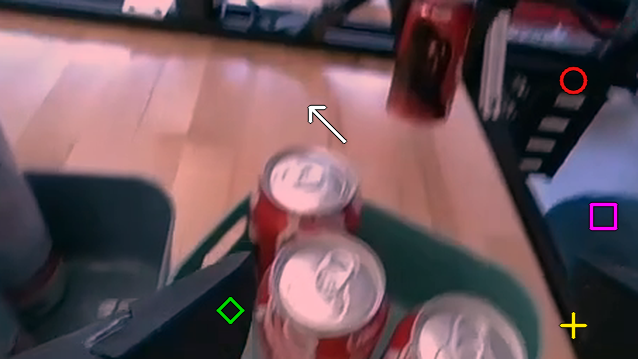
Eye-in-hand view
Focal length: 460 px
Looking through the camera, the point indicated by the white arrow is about 20.5 in away.
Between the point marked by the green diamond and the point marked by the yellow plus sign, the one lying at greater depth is the point marked by the yellow plus sign.
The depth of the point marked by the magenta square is 26.0 in.
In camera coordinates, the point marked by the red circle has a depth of 24.8 in.
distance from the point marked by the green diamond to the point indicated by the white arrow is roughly 17.4 in
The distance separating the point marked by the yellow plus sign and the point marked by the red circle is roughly 16.3 in.
